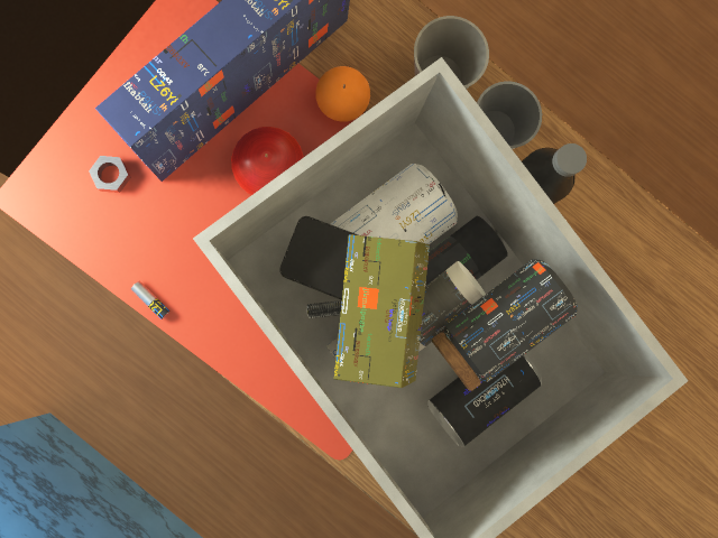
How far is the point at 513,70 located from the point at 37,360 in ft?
3.397

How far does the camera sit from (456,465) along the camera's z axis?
3.705ft

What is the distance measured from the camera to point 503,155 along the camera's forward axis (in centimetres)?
94.0

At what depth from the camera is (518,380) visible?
1076mm

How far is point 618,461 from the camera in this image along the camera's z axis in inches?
45.06

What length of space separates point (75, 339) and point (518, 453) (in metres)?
0.969

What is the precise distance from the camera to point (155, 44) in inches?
45.36

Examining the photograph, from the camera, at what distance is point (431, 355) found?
113.8 centimetres

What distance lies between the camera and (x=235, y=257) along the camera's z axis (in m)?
1.134

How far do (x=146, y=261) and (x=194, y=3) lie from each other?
314 millimetres

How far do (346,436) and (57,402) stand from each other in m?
0.993

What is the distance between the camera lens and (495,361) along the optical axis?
0.928 metres

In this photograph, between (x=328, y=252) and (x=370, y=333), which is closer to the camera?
(x=370, y=333)

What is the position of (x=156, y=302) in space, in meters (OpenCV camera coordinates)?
(-0.233, 0.038, 1.115)

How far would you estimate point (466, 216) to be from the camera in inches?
45.41

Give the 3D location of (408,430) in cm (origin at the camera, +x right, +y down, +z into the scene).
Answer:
(5.9, 19.1, 113.0)

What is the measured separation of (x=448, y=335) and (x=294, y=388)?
0.849 ft

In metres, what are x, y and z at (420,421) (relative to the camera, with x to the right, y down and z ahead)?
(0.072, 0.180, 1.131)

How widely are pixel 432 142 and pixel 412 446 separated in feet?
1.185
